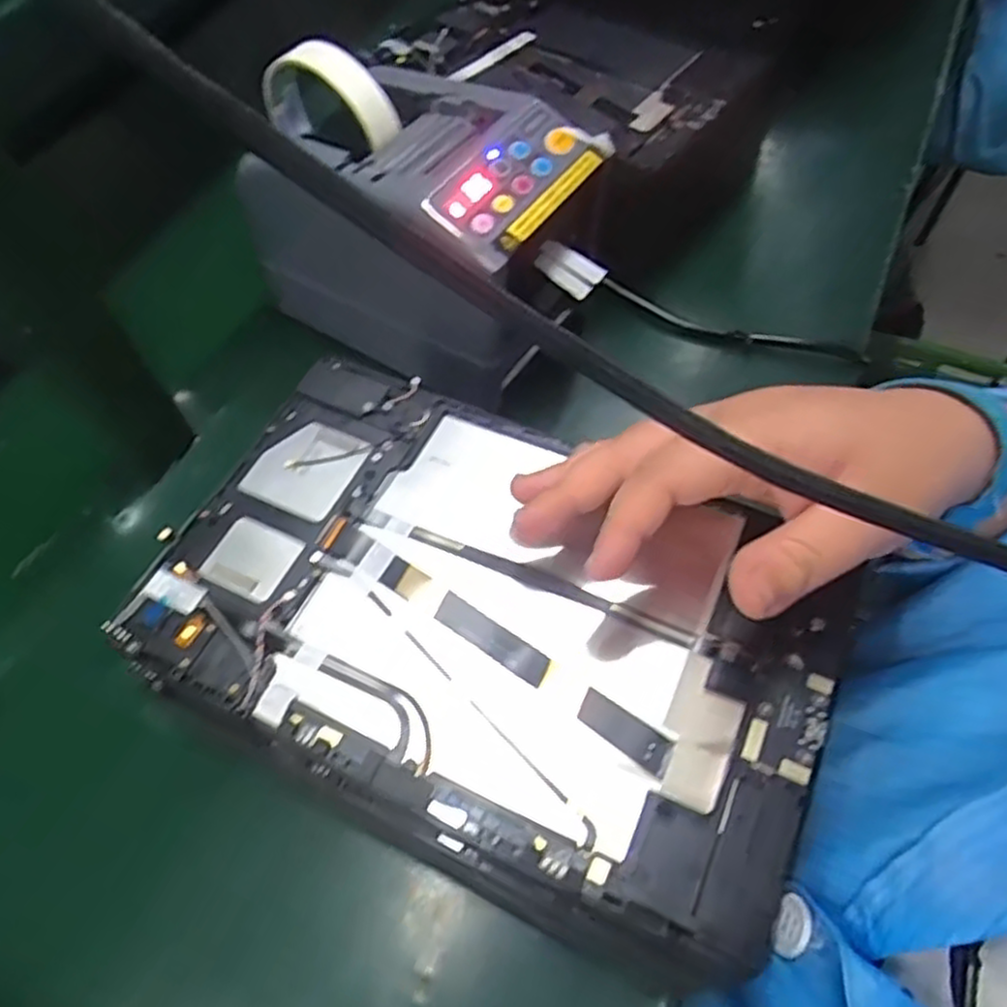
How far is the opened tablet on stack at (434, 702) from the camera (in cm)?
26.5
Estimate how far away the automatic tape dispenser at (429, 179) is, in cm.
41.3
